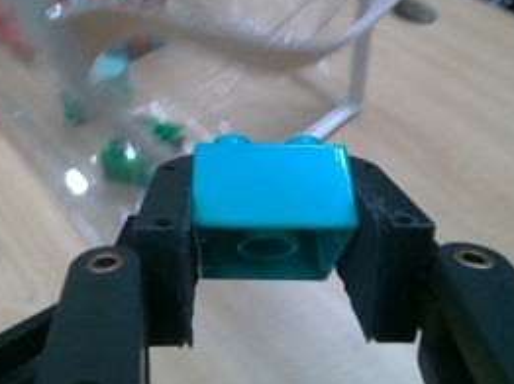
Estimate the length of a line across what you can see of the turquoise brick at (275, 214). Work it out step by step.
Physical size: about 3.2 cm
Edges: (275, 144), (275, 279)
Size in the image = 279 - 144 = 135 px
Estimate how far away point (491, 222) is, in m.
0.252
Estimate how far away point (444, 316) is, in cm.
6.5
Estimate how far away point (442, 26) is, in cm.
39.6
